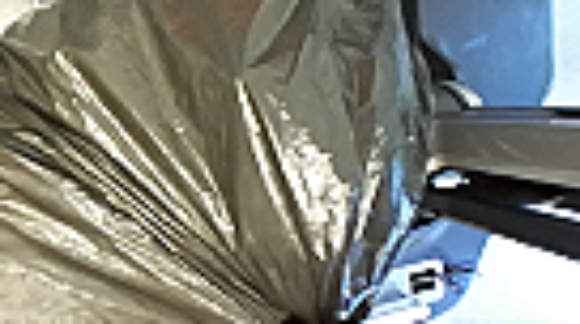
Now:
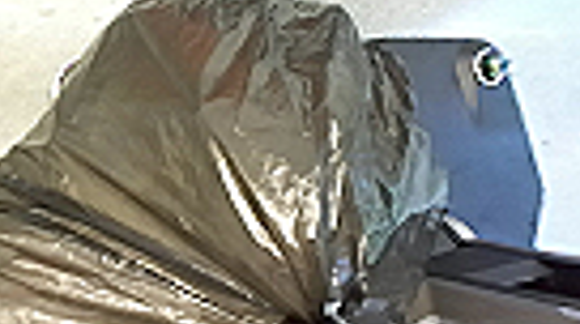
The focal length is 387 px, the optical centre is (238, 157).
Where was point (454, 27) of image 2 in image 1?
out of view
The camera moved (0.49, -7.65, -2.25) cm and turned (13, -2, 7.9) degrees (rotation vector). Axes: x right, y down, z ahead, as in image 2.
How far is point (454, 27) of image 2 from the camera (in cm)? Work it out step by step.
Match in image 1: out of view, so can't triangulate
Estimated depth ≈ 96.0 cm
